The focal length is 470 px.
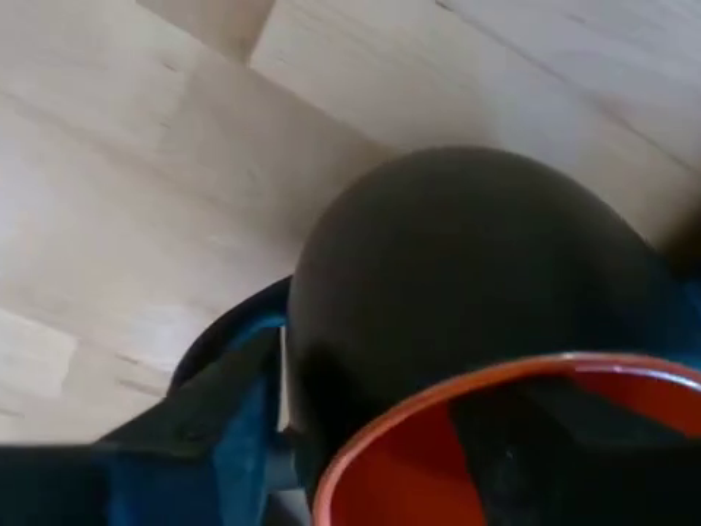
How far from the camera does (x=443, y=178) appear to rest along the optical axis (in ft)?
0.358

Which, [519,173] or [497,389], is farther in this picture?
[519,173]

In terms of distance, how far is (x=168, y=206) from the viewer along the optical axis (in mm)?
174

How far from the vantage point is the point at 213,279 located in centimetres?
19.2

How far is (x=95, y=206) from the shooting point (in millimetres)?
173

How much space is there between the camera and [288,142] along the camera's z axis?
16.4cm

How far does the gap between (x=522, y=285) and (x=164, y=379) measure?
0.186 metres

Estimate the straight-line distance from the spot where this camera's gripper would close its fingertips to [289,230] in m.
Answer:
0.082

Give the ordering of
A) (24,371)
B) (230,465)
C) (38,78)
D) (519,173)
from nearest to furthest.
(230,465)
(519,173)
(38,78)
(24,371)

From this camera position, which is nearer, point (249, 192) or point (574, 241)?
point (574, 241)

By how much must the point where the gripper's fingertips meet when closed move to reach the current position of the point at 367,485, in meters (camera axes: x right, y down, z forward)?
(0.001, 0.037, 0.010)

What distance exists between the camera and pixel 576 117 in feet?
0.538

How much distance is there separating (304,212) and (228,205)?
1.12 inches

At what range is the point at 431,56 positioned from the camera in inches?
5.98

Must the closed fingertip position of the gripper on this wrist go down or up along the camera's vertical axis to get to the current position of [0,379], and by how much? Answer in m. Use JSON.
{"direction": "down", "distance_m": 0.037}

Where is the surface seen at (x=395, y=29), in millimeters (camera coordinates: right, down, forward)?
(13, -72, 147)

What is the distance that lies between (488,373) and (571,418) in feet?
0.046

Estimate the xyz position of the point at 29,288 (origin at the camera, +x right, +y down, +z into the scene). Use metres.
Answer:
(-0.135, 0.011, 0.190)

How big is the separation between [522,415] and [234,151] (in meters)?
0.129

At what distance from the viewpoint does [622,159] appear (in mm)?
172

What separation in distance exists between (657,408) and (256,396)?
0.286 feet

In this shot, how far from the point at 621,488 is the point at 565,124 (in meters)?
0.139

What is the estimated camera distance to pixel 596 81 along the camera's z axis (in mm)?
158

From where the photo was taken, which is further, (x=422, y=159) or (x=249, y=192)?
(x=249, y=192)

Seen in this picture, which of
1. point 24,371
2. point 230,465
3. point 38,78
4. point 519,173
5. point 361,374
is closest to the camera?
point 230,465

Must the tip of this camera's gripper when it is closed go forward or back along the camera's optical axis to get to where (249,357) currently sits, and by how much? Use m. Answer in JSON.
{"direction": "back", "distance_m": 0.026}

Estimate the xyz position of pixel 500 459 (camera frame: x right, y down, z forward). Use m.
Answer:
(0.025, 0.033, 0.080)
